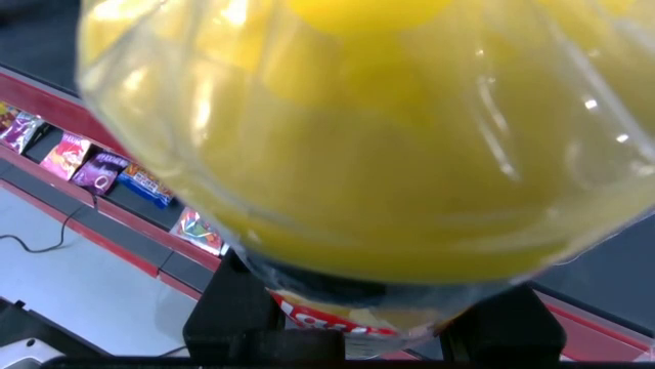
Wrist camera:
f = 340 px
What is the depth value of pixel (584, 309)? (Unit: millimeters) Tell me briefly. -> From where the picture was taken, pixel (584, 309) is about 226 mm away.
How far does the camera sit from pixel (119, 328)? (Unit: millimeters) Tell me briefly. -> From where the picture was taken, pixel (119, 328) is about 1107 mm away.
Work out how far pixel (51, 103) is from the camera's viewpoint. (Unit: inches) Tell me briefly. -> Seen from the camera, pixel (51, 103) lies at a depth of 14.7 in.
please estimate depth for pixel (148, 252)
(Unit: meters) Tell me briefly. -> The distance from the camera to pixel (148, 252) is 1.142 m.
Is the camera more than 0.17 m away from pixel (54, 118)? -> yes
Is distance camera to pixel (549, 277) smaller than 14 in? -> yes
